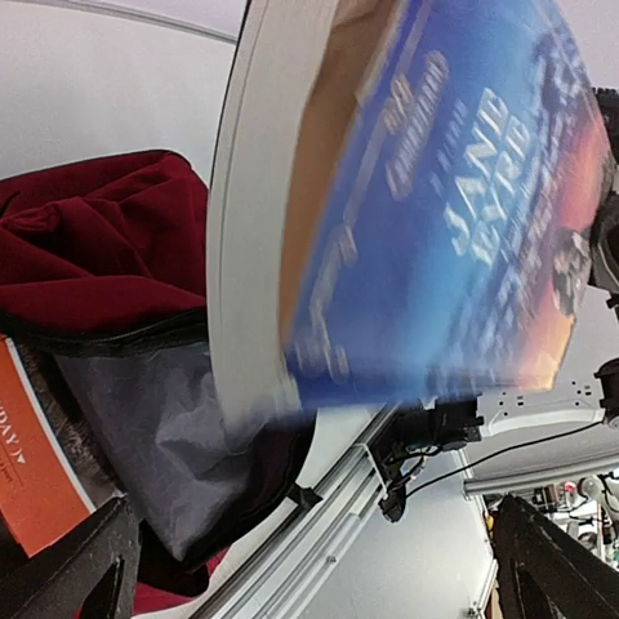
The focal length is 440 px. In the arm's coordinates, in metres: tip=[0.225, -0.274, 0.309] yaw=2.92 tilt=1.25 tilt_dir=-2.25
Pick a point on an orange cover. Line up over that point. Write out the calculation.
Orange cover: at (30, 480)
Going straight down, the gripper lands at: (40, 509)
Gap right in the picture ≈ -0.009 m
Gap up in the picture ≈ 0.016 m
Picture right, in the arm's axes = (cos(yaw), sin(yaw)) = (cos(2.92), sin(2.92)) = (-0.976, 0.220)
Picture up, in the arm's axes = (-sin(yaw), cos(yaw)) = (-0.220, -0.976)
Move = gap right × picture right + gap up × picture up = -0.009 × (-0.976, 0.220) + 0.016 × (-0.220, -0.976) = (0.005, -0.018) m
Goal = tip + move = (0.225, -0.274) + (0.005, -0.018) = (0.230, -0.292) m
Length of the move = √(0.005² + (-0.018)²) = 0.019 m
Lined up before the move (within 0.02 m)? 0.019 < 0.02, so yes
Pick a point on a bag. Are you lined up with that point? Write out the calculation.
Bag: at (76, 258)
Going straight down, the gripper lands at: (40, 509)
Gap right in the picture ≈ -0.033 m (measured in the arm's xy plane; from this camera angle, the point appears right of the landing spot)
Gap up in the picture ≈ 0.135 m
Picture right, in the arm's axes = (cos(yaw), sin(yaw)) = (cos(2.92), sin(2.92)) = (-0.976, 0.220)
Picture up, in the arm's axes = (-sin(yaw), cos(yaw)) = (-0.220, -0.976)
Move = gap right × picture right + gap up × picture up = -0.033 × (-0.976, 0.220) + 0.135 × (-0.220, -0.976) = (0.003, -0.139) m
Goal = tip + move = (0.225, -0.274) + (0.003, -0.139) = (0.228, -0.413) m
Length of the move = √(0.003² + (-0.139)²) = 0.139 m
Lined up (within 0.02 m)? 0.139 ≥ 0.02, so no
